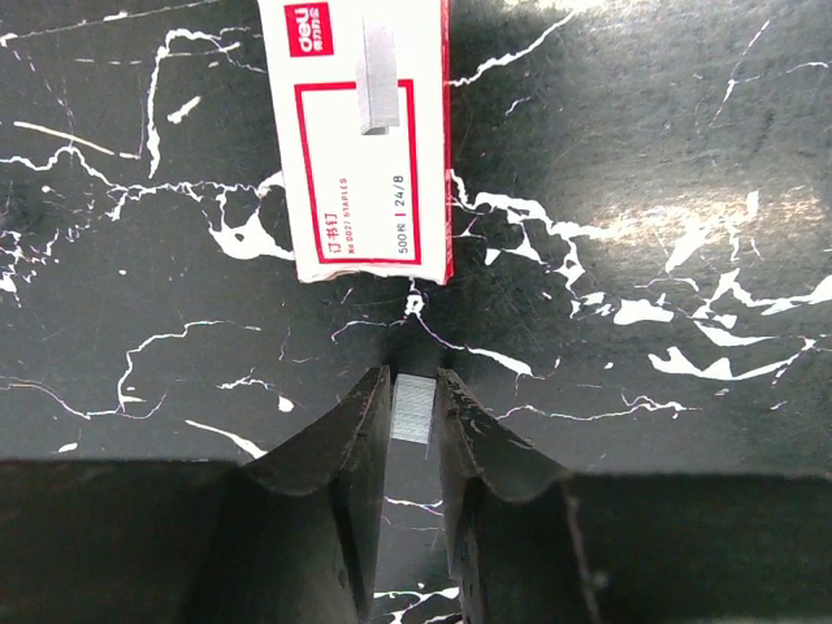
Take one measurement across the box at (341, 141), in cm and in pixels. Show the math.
Physical span ≈ 4.0 cm
Edges: (278, 143), (449, 140)
Apparent span = √((449 − 278)² + (143 − 140)²) = 171 px
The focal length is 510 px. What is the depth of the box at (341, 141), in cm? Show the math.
Depth = focal length × physical span ÷ apparent span = 510 × 4.0 ÷ 171 = 11.9 cm
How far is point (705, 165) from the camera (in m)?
0.12
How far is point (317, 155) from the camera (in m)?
0.12
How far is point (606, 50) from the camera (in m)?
0.11
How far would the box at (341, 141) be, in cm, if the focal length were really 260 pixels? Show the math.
Depth = focal length × physical span ÷ apparent span = 260 × 4.0 ÷ 171 = 6.1 cm
